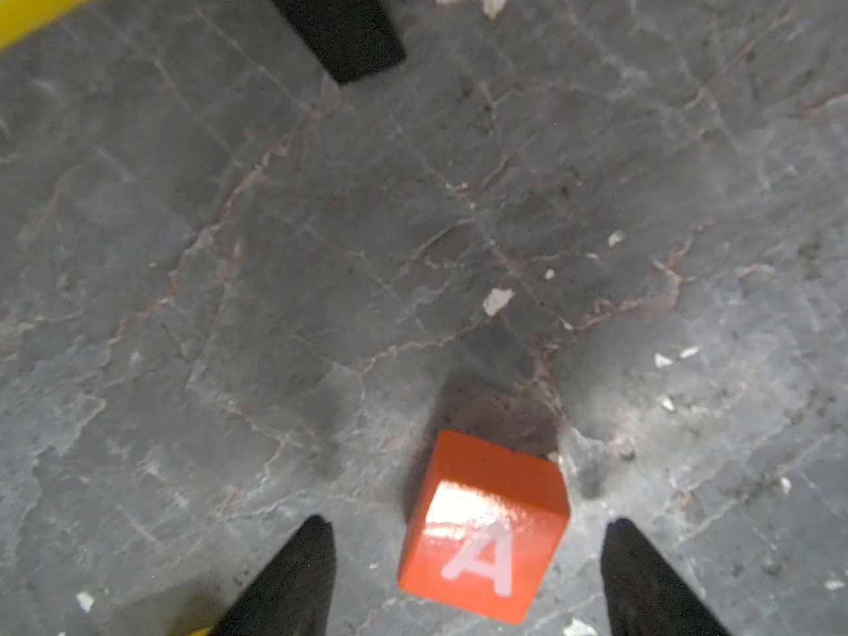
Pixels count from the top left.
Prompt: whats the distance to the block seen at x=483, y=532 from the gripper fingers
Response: 4 mm

